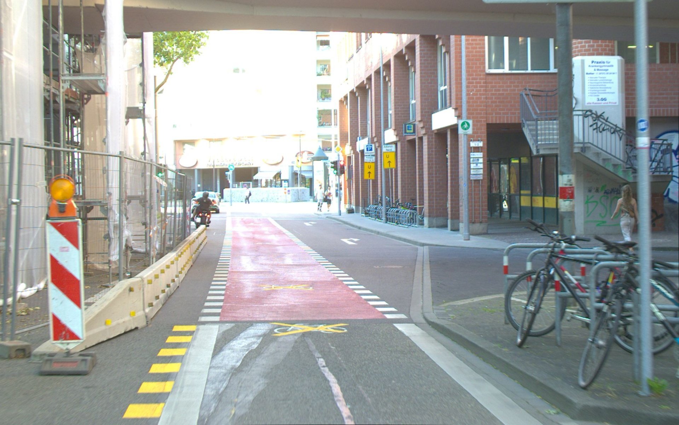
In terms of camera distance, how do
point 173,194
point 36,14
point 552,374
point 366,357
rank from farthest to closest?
point 173,194 > point 36,14 > point 366,357 > point 552,374

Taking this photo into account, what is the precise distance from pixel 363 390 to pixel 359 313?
6159 mm

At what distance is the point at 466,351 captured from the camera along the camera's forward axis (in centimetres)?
1201

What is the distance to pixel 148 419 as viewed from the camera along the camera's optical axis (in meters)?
8.41

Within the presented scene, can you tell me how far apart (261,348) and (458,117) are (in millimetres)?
31579

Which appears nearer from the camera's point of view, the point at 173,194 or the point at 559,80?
the point at 173,194

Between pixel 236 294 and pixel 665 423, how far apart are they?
11.5 m

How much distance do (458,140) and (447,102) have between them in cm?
362

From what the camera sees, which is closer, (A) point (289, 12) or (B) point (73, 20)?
(B) point (73, 20)

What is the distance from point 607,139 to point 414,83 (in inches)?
762

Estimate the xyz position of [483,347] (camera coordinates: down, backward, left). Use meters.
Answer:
(1.33, -11.67, -1.41)

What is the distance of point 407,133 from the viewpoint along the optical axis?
54.5 metres

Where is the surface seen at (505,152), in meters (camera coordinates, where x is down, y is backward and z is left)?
(-2.18, -47.69, -6.61)

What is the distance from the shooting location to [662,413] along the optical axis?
809cm

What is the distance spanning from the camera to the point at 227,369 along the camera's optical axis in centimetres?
1082

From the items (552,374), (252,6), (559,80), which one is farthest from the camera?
(559,80)

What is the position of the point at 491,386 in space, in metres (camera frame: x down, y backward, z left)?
(1.44, -9.84, -1.25)

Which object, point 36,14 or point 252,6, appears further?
point 252,6

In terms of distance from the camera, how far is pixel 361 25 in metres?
24.8

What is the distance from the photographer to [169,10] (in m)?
23.3

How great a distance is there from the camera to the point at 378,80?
65.7 metres

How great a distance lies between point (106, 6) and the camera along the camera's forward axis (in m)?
22.8

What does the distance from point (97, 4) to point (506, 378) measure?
48.5 ft
